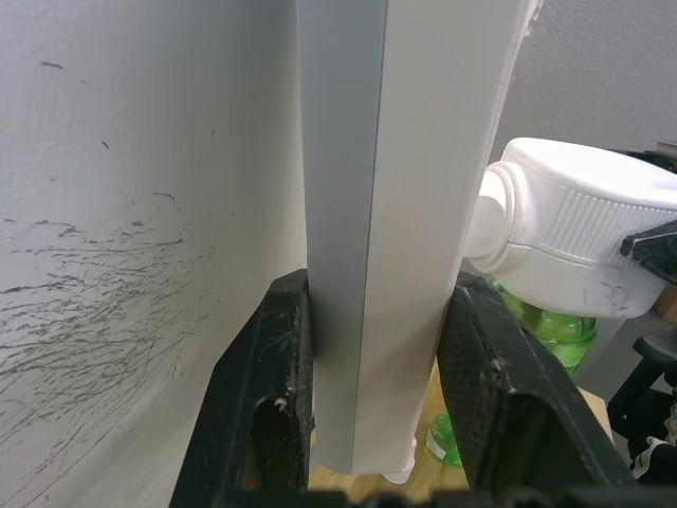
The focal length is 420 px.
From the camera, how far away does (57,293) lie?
0.314 feet

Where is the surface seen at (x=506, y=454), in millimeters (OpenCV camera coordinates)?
(27, 32, 64)

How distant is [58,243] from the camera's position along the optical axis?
91mm

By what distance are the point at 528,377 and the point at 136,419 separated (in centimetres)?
14.0

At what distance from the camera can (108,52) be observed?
8.7 centimetres

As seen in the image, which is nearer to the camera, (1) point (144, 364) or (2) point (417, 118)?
(2) point (417, 118)

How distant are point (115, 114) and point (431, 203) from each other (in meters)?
0.074

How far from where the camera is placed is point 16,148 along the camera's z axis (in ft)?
0.252

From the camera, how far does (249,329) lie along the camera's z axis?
0.071m

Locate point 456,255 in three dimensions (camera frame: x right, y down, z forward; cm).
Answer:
(2.1, 0.1, 7.3)

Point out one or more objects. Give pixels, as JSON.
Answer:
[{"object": "heater", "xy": [578, 237]}]

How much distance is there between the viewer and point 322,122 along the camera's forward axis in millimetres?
64

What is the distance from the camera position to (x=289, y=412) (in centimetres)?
6.1

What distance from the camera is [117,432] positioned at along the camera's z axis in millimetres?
141

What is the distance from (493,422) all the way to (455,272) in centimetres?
2.6

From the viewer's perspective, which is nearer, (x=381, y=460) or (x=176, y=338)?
(x=381, y=460)

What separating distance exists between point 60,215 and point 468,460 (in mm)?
94

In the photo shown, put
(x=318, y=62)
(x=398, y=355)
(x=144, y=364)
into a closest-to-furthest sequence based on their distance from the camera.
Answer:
(x=318, y=62)
(x=398, y=355)
(x=144, y=364)
